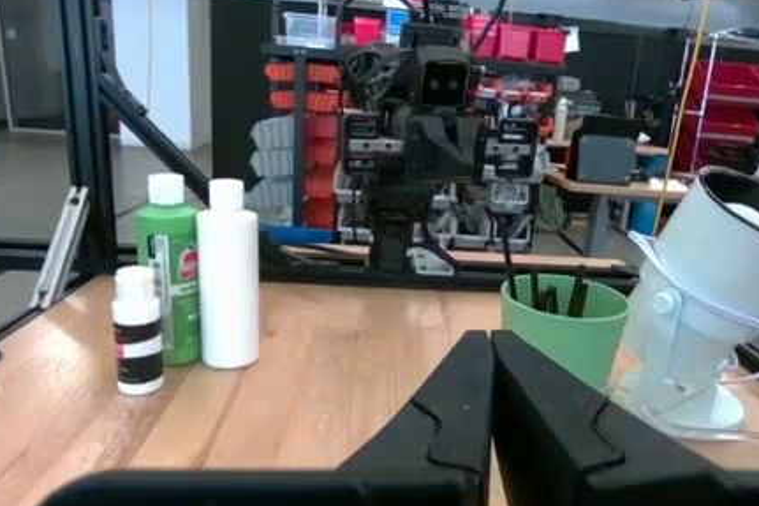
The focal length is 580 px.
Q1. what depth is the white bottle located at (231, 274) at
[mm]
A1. 476

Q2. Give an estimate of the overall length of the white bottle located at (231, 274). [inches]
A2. 6.5

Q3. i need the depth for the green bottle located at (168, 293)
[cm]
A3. 47.3

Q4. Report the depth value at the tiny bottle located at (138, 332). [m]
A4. 0.434

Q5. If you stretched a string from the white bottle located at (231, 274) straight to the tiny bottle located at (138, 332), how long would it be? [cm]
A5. 8.3

